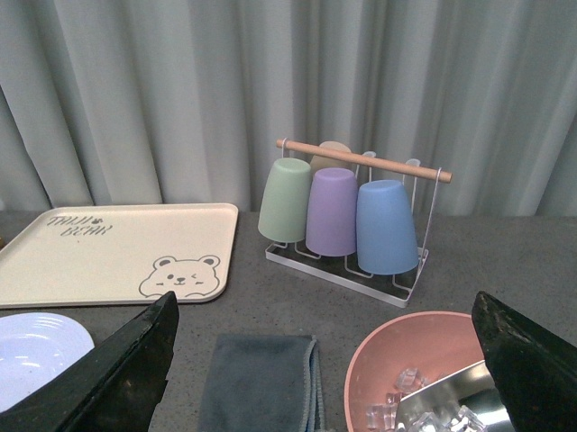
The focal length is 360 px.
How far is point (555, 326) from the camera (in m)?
0.46
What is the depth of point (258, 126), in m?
0.66
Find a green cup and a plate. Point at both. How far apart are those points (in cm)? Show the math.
Green cup: pixel (287, 189), depth ≈ 48.8 cm
Plate: pixel (41, 344), depth ≈ 42.0 cm
Gap in the image plane ≈ 34.6 cm
Depth gap = 48.8 − 42.0 = 6.8 cm
Distance = √(gap in the image plane² + depth gap²) = √(34.6² + 6.8²) = 35.3 cm
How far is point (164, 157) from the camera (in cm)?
67.8
